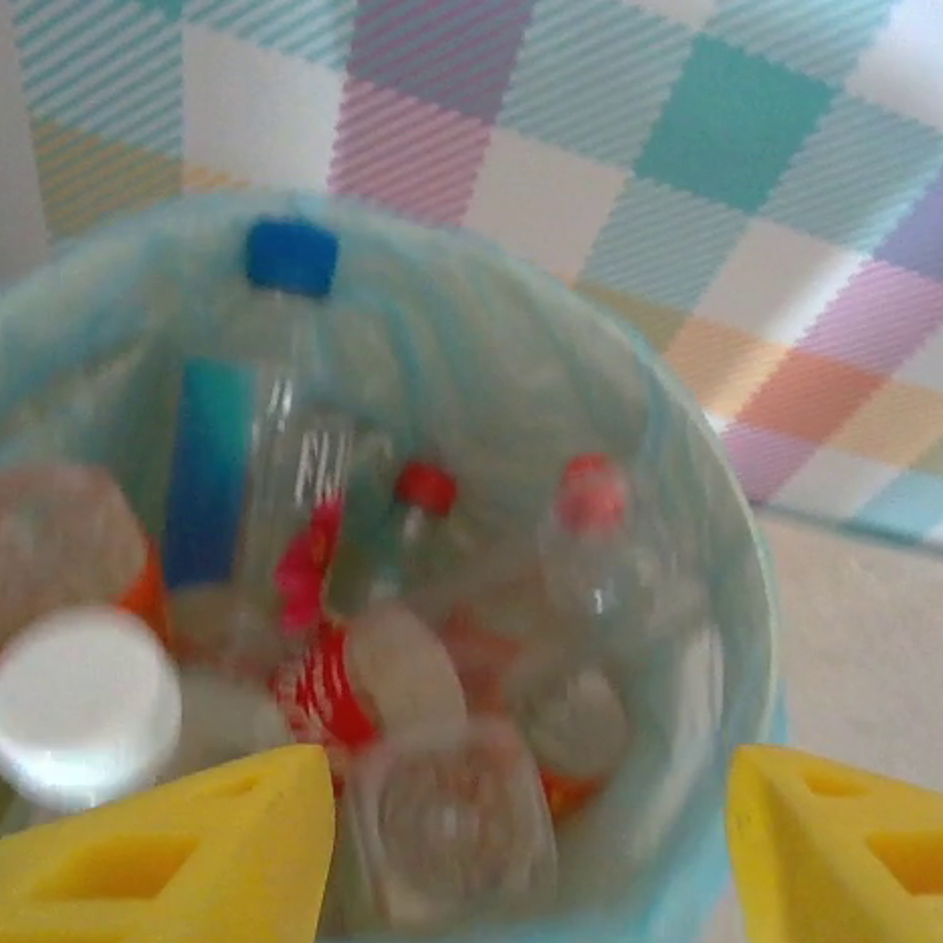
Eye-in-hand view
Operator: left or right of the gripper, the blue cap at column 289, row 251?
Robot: left
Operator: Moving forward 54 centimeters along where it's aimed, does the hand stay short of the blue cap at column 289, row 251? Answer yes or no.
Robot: no
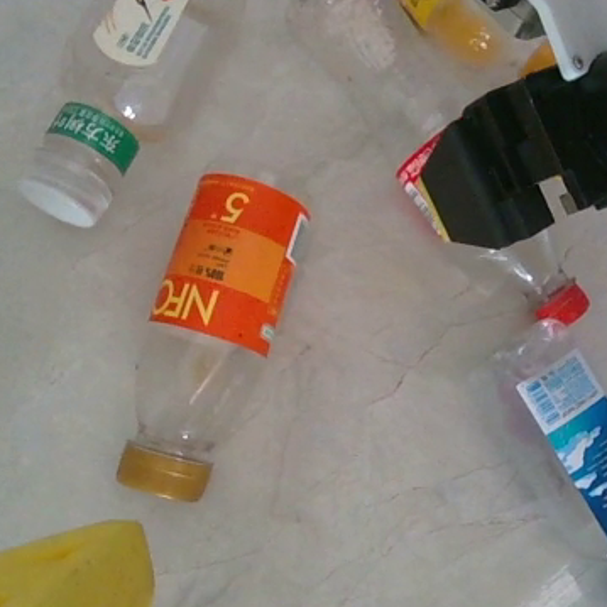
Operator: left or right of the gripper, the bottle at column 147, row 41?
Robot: left
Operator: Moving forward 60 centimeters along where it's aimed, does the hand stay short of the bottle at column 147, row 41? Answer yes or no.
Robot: no
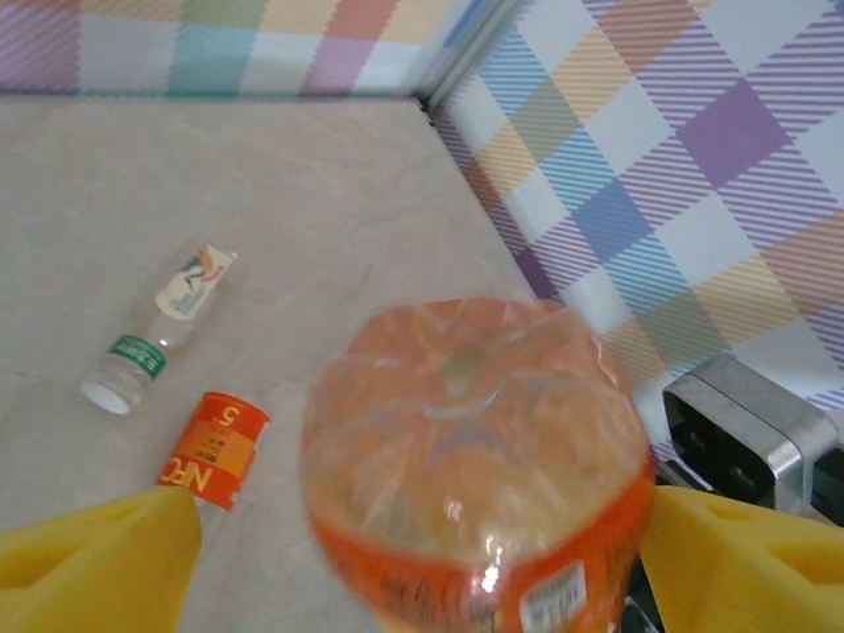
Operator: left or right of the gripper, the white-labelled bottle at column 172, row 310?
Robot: left
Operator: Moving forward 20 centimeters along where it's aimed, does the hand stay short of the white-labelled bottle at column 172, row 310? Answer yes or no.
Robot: yes
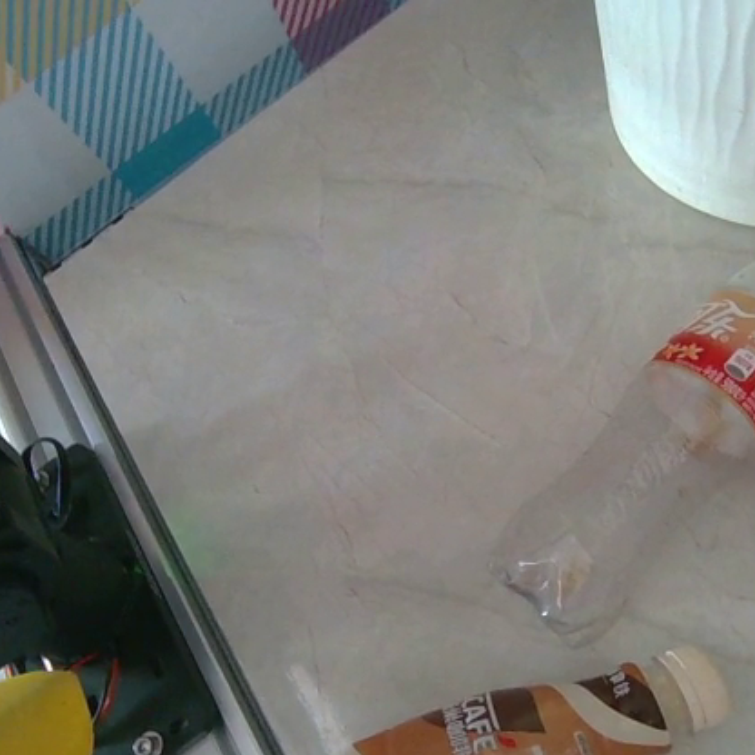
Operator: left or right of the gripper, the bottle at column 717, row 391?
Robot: right
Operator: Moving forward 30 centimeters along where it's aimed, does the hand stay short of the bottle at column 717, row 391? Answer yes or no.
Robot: no
